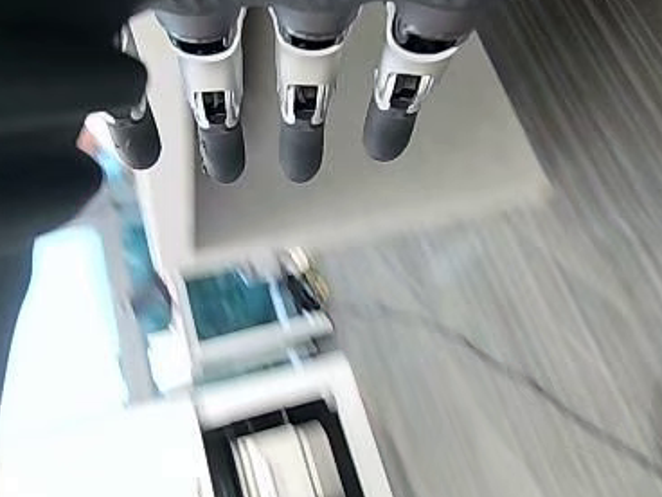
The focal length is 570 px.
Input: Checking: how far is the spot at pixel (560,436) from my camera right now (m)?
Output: 1.166 m
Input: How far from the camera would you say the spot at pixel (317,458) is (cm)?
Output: 205.1 cm
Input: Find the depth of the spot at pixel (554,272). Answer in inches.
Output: 42.3 in
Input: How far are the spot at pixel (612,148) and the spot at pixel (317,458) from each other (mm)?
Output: 1527 mm
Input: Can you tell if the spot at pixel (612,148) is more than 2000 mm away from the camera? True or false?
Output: false
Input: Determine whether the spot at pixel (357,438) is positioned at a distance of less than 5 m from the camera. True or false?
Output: true
